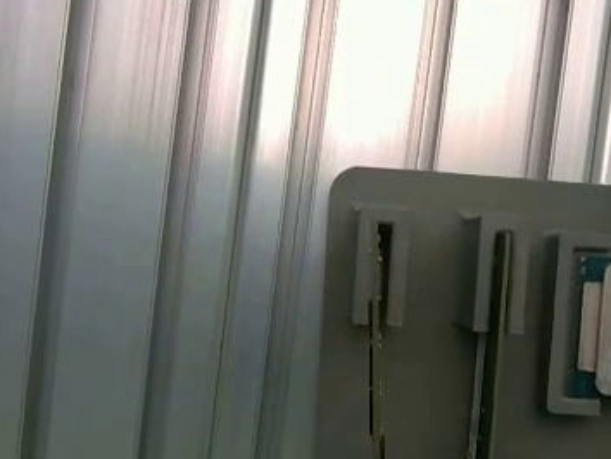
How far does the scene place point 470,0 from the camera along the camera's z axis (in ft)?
0.768

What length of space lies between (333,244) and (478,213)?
49 mm

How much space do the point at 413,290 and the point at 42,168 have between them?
0.131 metres

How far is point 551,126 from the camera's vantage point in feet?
0.762

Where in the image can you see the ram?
[373,370]

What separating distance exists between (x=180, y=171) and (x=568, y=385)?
5.75 inches

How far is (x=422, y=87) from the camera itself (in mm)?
234

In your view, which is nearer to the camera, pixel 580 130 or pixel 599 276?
pixel 599 276

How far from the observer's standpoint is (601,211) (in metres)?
0.221

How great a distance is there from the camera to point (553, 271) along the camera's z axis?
0.217 m

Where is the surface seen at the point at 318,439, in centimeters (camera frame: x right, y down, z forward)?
(0.4, 6.9, 22.1)

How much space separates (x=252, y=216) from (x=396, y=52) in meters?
0.074

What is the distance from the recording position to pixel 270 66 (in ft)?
0.771

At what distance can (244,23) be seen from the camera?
0.775 ft

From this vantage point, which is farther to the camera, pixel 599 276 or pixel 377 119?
pixel 377 119

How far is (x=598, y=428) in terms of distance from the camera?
0.217m

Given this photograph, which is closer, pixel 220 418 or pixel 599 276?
pixel 599 276

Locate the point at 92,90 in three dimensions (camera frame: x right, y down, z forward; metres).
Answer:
(-0.071, -0.046, 0.236)
